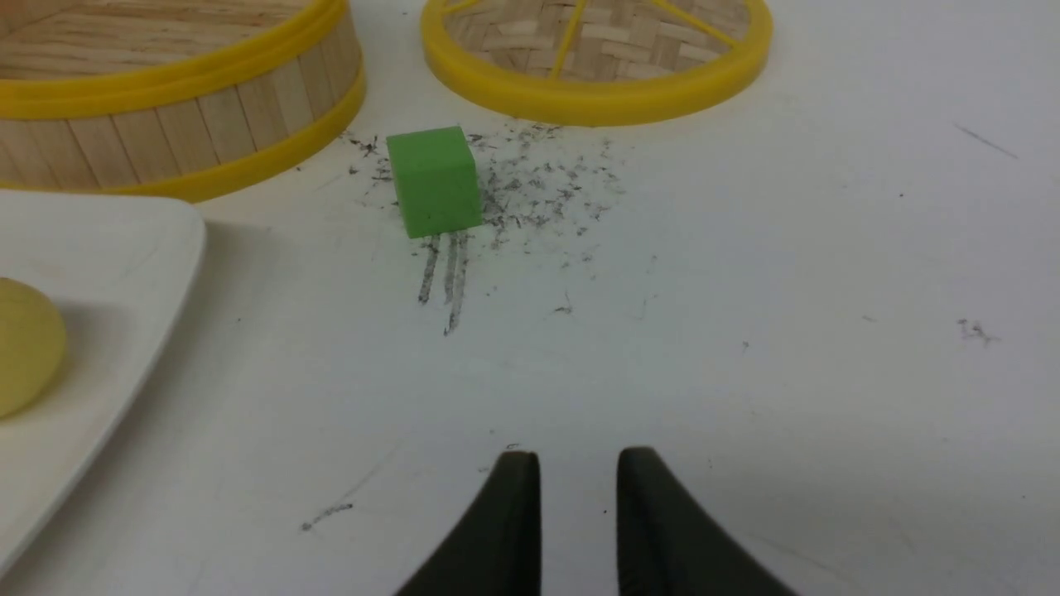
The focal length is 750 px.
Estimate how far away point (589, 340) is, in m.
0.29
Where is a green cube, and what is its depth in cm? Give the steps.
Position in the image: (432, 160)
Opposite edges: (427, 130), (444, 232)
Apparent span = √((444 − 427)² + (232 − 130)²) = 103 px
Actual span ≈ 4.5 cm
Depth = focal length × actual span ÷ apparent span = 750 × 4.5 ÷ 103 = 32.8 cm
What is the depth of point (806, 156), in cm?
38.0
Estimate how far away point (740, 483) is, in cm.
24.3
